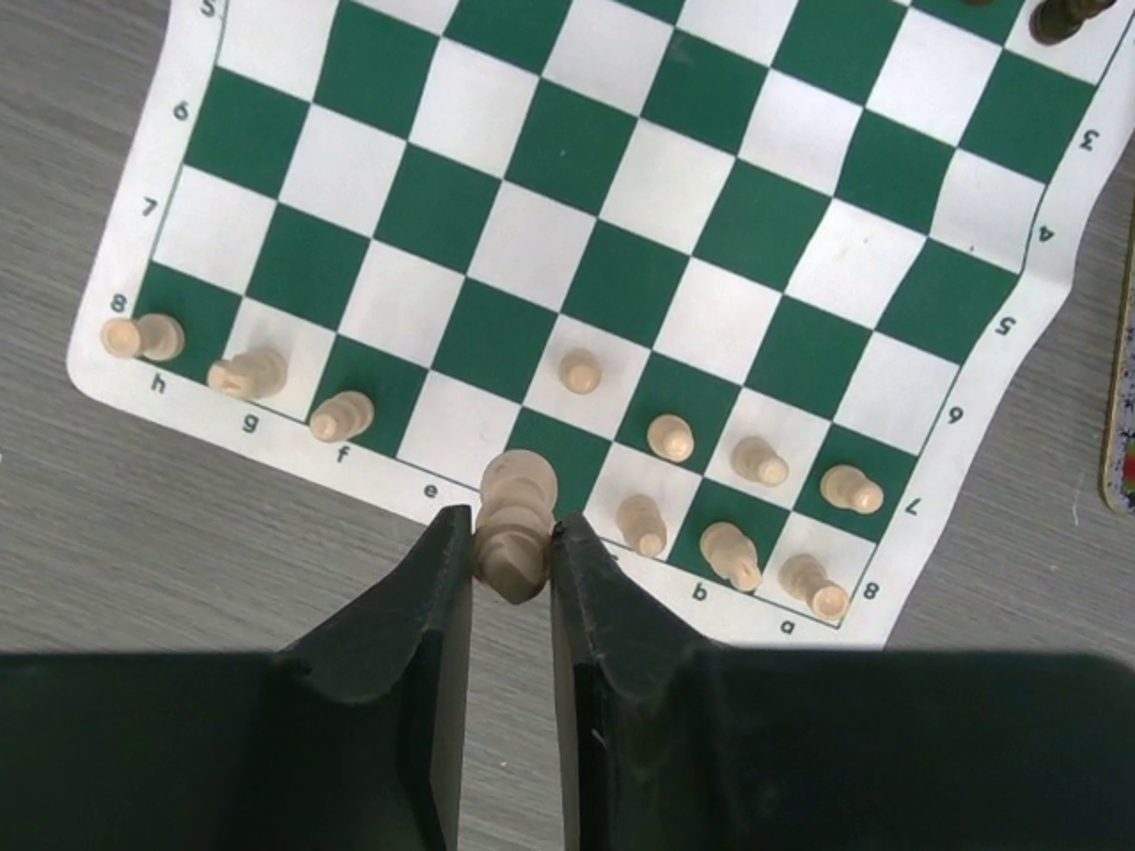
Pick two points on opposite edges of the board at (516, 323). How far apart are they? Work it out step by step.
Physical size ~ 35.8 cm
Opposite edges: (77, 323), (1047, 323)
Size in pixels = 1047 - 77 = 970 px
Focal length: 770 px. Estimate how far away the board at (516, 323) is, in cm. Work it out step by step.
Depth = focal length * physical size / size in pixels = 770 * 35.8 / 970 = 28.4 cm
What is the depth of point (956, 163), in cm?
27.6
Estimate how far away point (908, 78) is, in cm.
27.1
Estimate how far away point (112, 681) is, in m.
0.033
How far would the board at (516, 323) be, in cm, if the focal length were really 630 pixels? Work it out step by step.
Depth = focal length * physical size / size in pixels = 630 * 35.8 / 970 = 23.3 cm
